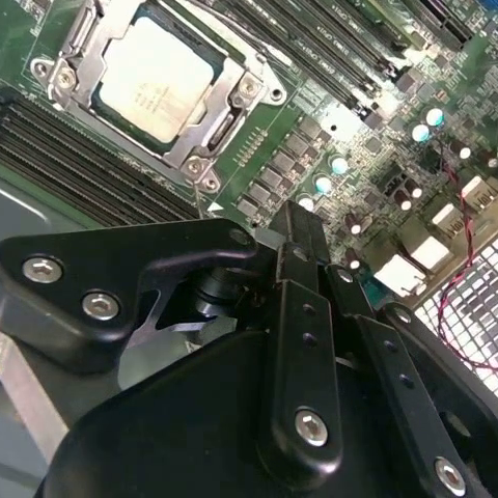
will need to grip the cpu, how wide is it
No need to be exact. About 4 cm
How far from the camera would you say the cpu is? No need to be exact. About 19 cm
